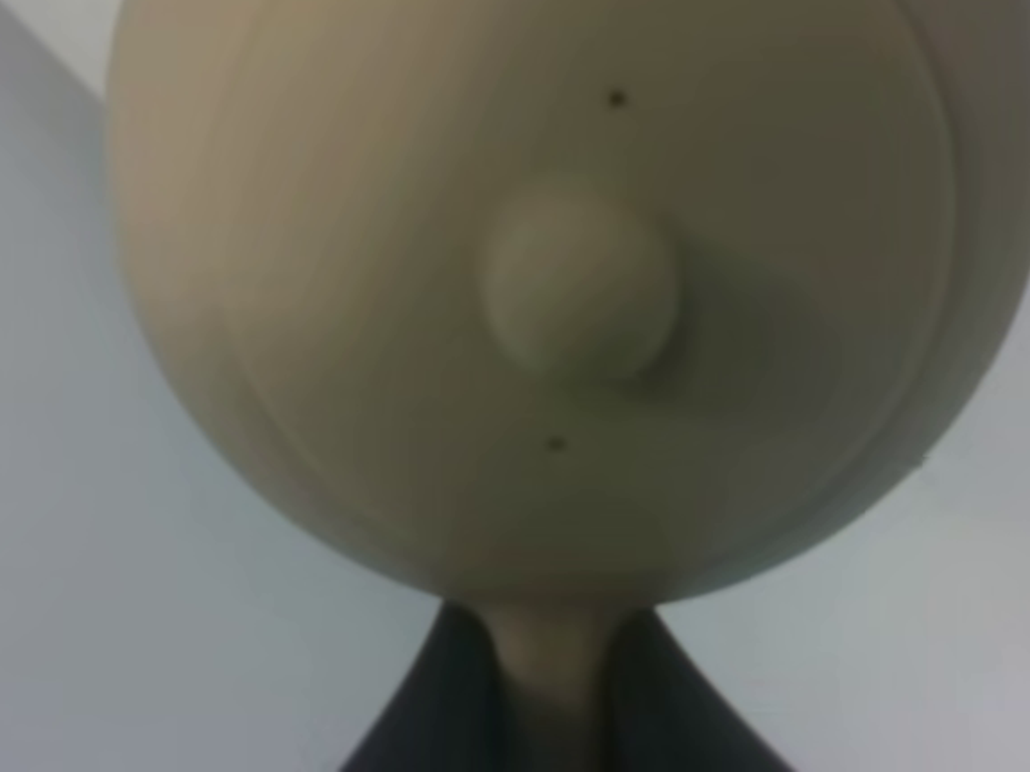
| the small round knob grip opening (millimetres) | 15 |
